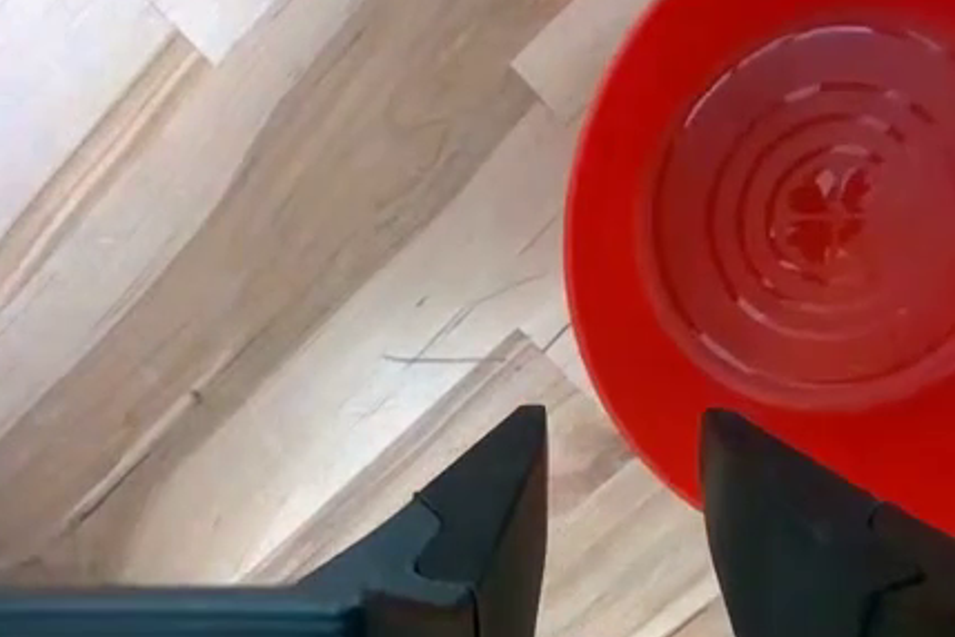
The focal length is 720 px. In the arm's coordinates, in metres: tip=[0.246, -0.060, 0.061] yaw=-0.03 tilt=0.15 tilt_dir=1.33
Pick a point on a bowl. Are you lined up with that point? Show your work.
Bowl: at (851, 226)
Going straight down, the gripper lands at: (614, 380)
Gap right in the image ≈ 0.060 m
Gap up in the image ≈ 0.028 m
Image right, in the arm's axes = (cos(yaw), sin(yaw)) = (cos(-0.03), sin(-0.03)) = (1.000, -0.030)
Image up, in the arm's axes = (-sin(yaw), cos(yaw)) = (0.030, 1.000)
Move = gap right × image right + gap up × image up = 0.060 × (1.000, -0.030) + 0.028 × (0.030, 1.000) = (0.061, 0.026) m
Target = tip + move = (0.246, -0.060) + (0.061, 0.026) = (0.307, -0.034) m
Distance to move = √(0.061² + 0.026²) = 0.066 m
Lined up (within 0.02 m)? 0.066 ≥ 0.02, so no
